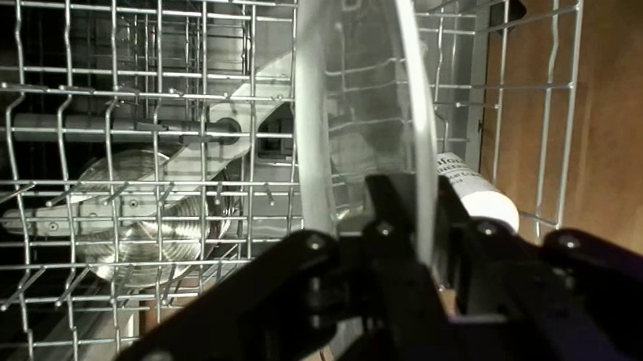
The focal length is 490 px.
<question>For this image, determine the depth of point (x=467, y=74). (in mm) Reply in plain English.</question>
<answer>Point (x=467, y=74) sits 907 mm from the camera.</answer>
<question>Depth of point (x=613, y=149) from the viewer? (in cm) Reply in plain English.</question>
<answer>In camera coordinates, point (x=613, y=149) has a depth of 120.6 cm.</answer>
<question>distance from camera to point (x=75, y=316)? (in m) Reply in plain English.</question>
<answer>The distance from the camera to point (x=75, y=316) is 0.500 m.</answer>
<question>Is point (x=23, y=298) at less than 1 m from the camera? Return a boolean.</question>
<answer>True</answer>
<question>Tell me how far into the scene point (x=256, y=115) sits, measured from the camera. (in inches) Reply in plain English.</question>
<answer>Point (x=256, y=115) sits 20.2 in from the camera.</answer>
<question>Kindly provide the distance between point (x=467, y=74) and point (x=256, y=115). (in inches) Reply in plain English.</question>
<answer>Taking depth into account, point (x=467, y=74) and point (x=256, y=115) are 21.0 in apart.</answer>
